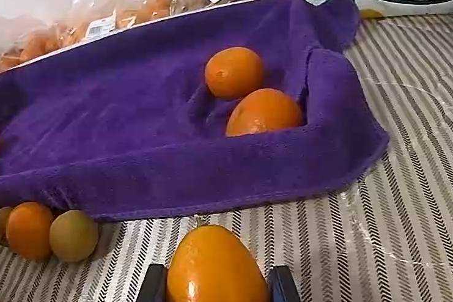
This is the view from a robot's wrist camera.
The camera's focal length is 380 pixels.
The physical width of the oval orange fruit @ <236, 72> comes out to 4 centimetres.
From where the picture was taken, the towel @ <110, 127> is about 27 centimetres away.
